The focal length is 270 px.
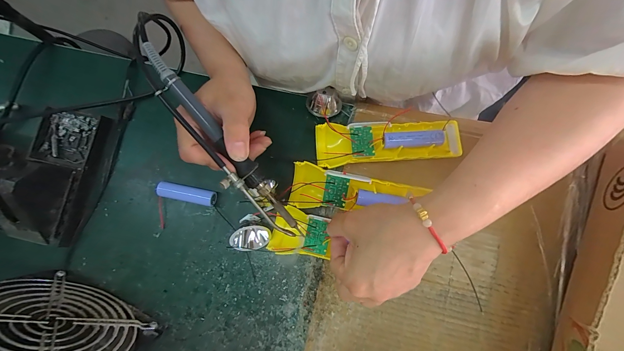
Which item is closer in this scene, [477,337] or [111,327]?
[111,327]

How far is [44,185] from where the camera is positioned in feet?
0.863

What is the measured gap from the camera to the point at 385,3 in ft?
0.616

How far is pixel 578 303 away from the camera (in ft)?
0.782

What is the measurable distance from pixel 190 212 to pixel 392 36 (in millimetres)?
277

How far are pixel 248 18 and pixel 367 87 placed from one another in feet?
0.419

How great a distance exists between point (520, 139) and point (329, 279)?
0.218 metres

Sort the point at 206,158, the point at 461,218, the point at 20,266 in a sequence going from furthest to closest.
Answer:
1. the point at 20,266
2. the point at 206,158
3. the point at 461,218

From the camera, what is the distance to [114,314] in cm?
26.1

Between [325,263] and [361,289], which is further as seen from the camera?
[325,263]

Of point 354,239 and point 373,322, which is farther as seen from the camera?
point 373,322

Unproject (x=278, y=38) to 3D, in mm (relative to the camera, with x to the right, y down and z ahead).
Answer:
(-29, -119, 230)

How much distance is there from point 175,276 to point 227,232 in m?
0.073

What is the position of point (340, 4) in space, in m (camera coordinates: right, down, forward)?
(0.020, -0.121, 0.188)

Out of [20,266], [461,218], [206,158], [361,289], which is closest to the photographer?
[461,218]

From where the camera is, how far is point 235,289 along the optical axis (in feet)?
0.978

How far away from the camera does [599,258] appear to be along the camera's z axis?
23.4 cm

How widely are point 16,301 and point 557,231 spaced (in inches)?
20.37

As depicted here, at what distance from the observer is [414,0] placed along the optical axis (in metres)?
0.181

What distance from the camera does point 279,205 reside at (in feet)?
0.830

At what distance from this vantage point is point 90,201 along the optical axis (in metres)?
0.302

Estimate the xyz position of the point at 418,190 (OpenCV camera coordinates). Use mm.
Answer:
(113, 16, 283)

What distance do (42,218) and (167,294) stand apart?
146 mm
